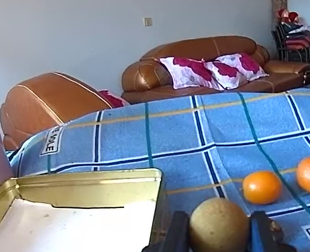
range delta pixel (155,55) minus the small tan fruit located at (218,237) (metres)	2.76
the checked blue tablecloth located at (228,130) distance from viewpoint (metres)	0.42
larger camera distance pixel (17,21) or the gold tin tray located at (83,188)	pixel (17,21)
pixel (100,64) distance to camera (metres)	2.70
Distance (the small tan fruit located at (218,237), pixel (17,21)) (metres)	2.54
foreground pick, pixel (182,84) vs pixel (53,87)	pixel (53,87)
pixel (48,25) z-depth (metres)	2.33
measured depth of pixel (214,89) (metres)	2.45
